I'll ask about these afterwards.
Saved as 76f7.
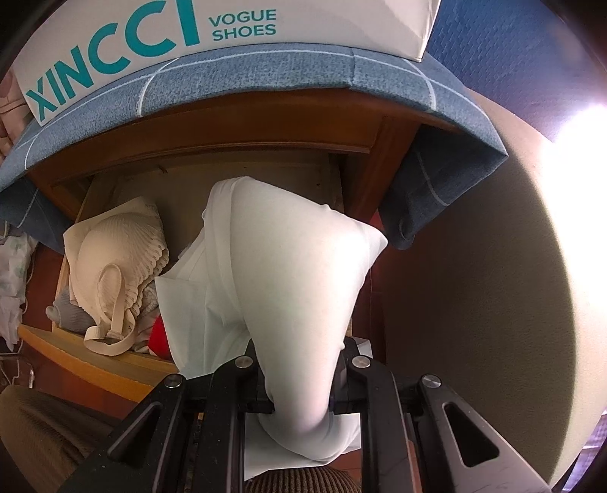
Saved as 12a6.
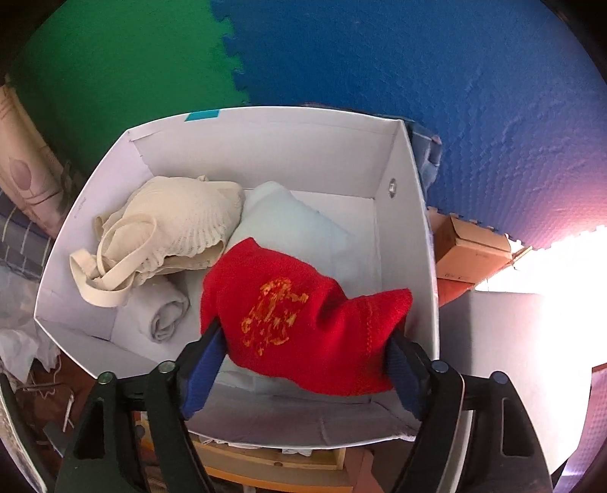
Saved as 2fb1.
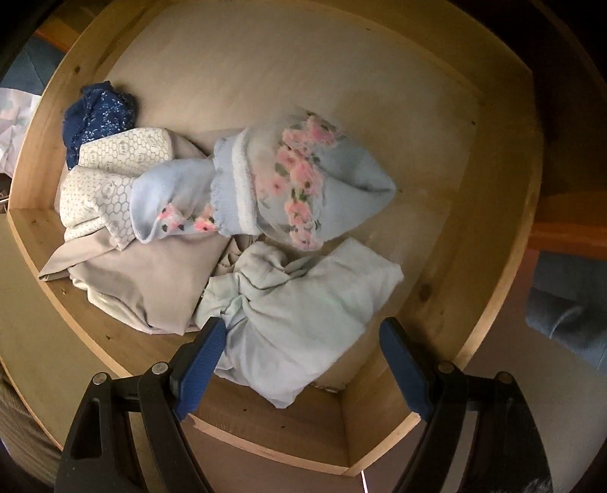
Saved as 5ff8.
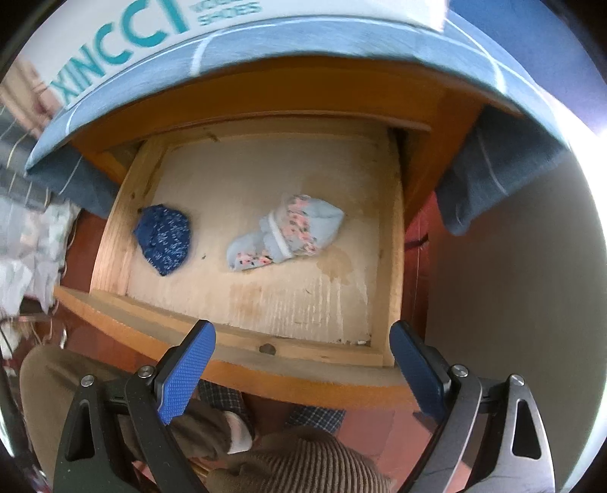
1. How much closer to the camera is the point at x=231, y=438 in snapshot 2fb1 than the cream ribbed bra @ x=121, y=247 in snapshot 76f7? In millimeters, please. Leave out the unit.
80
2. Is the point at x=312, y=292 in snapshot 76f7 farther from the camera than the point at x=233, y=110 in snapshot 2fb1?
no
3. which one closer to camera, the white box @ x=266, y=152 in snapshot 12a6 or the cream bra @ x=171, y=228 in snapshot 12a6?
cream bra
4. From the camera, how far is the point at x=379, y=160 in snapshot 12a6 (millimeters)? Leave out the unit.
197
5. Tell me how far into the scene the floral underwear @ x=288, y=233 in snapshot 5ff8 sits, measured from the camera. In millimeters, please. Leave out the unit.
236
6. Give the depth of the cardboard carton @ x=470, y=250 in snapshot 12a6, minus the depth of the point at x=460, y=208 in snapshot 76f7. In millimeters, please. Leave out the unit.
313
